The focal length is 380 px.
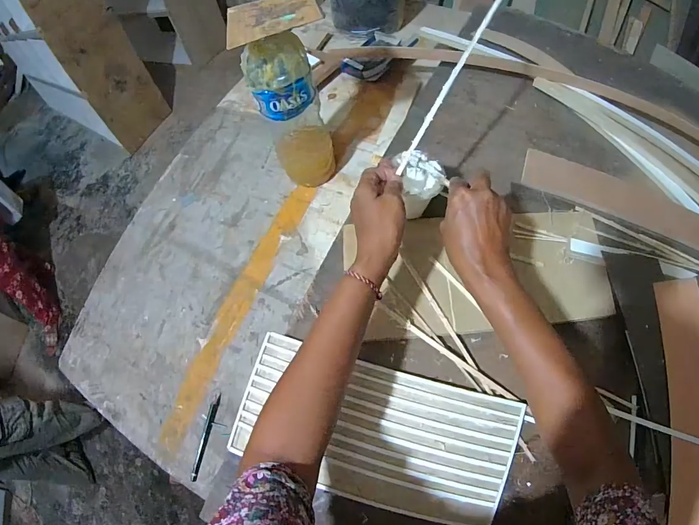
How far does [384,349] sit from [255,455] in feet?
0.72

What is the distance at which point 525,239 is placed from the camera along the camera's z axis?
0.49 meters

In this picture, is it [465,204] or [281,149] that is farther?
[281,149]

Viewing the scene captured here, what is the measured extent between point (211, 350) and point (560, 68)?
834mm

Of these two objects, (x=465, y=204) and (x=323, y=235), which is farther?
(x=323, y=235)

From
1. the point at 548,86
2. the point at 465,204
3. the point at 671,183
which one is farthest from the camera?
the point at 548,86

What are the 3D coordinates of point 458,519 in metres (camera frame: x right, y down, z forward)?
(0.120, 0.299, 0.358)

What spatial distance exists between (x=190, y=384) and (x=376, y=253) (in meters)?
0.38

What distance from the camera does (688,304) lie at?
0.35m

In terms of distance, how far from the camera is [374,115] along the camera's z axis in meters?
0.70

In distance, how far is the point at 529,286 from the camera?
0.47m

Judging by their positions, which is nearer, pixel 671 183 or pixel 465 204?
pixel 465 204

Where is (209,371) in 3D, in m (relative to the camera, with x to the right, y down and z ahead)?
(-0.217, 0.163, 0.541)

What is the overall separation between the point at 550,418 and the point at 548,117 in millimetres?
534

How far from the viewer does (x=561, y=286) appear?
45.1cm

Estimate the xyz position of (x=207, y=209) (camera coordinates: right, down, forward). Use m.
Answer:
(-0.261, -0.097, 0.662)

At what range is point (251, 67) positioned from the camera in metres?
0.41

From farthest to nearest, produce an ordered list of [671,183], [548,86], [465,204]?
[548,86] > [671,183] > [465,204]

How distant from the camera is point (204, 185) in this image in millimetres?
687

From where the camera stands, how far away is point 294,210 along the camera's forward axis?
632 mm

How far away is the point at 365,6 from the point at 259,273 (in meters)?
0.68

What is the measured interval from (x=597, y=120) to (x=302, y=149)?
21.07 inches

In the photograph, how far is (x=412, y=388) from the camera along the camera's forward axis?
1.424 feet
